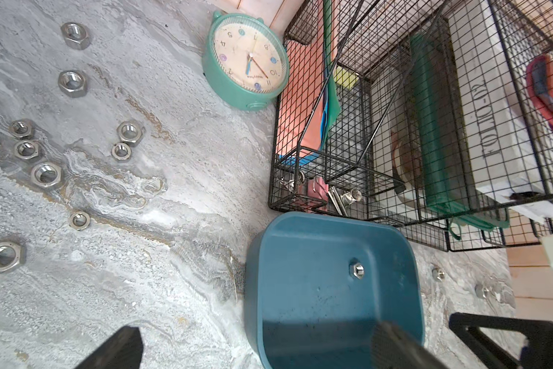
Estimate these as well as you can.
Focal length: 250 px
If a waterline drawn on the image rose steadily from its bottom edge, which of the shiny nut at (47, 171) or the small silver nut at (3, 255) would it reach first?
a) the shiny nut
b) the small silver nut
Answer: b
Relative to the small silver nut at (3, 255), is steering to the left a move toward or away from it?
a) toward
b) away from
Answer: a
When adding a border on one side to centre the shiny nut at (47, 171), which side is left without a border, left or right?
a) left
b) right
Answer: b
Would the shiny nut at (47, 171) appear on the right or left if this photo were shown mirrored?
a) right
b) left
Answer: a
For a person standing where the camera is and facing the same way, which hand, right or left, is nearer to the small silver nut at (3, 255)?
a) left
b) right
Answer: a
